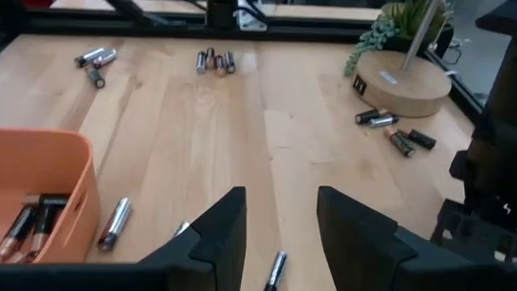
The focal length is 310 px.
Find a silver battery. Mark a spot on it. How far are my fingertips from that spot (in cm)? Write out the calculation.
Where the fingertips would meet: at (284, 198), depth ≈ 10.9 cm
Silver battery: at (120, 215), depth ≈ 29.3 cm
Ahead = object depth - fingertip depth = 29.3 - 10.9 = 18.4 cm
Right of the fingertips ≈ -13.6 cm
Down from the fingertips ≈ 4.8 cm
Straight-line distance = √(ahead² + right² + down²) = √(18.4² + (-13.6)² + 4.8²) = 23.4 cm
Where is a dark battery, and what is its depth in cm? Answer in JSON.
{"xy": [420, 138], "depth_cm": 39.3}
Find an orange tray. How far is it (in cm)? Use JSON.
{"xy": [5, 163], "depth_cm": 29.2}
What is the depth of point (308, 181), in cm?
34.5
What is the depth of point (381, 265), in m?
0.063
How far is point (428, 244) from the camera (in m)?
0.066
